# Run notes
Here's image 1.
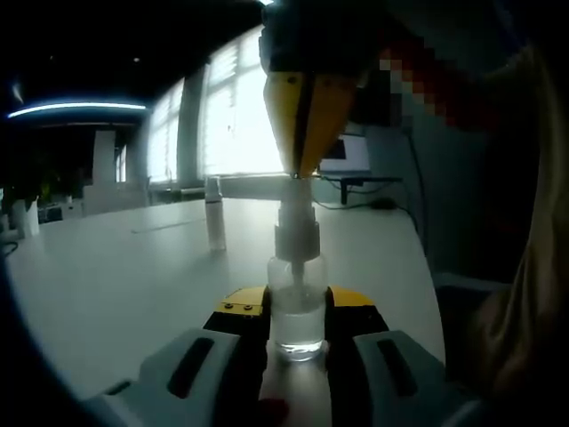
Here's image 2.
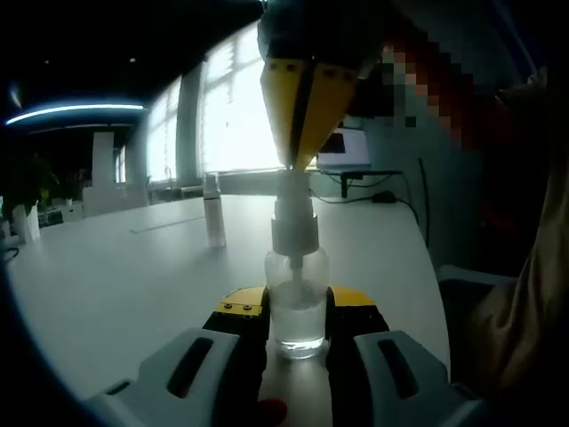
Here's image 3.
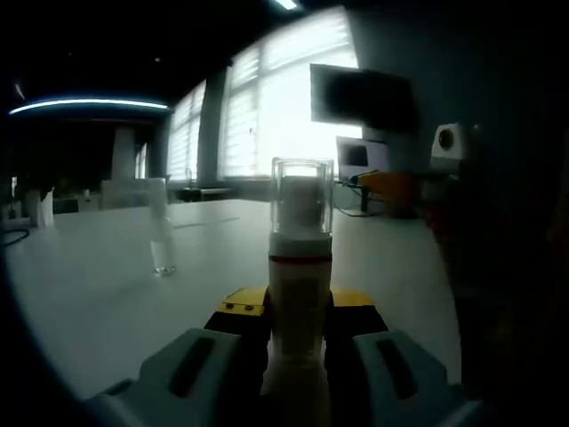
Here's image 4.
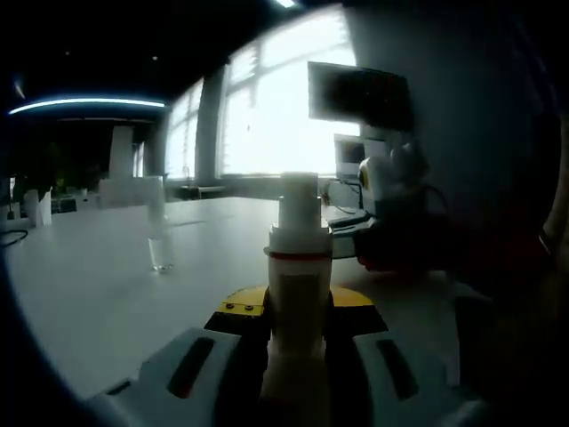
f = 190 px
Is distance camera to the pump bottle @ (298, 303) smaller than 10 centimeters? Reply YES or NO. YES.
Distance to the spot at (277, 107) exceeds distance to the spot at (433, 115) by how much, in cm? 97.5 centimeters.
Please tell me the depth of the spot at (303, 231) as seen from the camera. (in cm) 8.0 centimeters.
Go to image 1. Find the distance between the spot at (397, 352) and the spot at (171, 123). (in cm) 359.6 centimeters.
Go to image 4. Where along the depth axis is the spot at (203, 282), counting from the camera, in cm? 18.3 centimeters.
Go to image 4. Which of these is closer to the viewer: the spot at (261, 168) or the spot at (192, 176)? The spot at (261, 168).
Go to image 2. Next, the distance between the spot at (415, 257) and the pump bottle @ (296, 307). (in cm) 20.2 centimeters.
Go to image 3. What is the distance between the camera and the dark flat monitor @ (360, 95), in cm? 81.9 centimeters.
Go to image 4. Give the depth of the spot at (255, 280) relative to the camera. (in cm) 20.0 centimeters.
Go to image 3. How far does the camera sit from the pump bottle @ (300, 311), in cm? 8.4 centimeters.
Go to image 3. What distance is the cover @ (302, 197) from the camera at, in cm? 7.8 centimeters.
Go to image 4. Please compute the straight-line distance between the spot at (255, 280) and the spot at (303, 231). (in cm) 14.7 centimeters.
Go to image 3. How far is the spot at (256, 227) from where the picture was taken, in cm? 49.3 centimeters.
